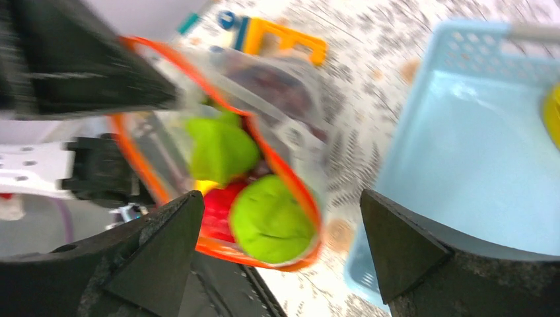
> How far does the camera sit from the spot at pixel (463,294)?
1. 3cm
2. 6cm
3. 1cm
2
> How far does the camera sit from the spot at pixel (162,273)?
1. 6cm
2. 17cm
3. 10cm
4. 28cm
3
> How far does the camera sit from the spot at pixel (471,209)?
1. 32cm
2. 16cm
1
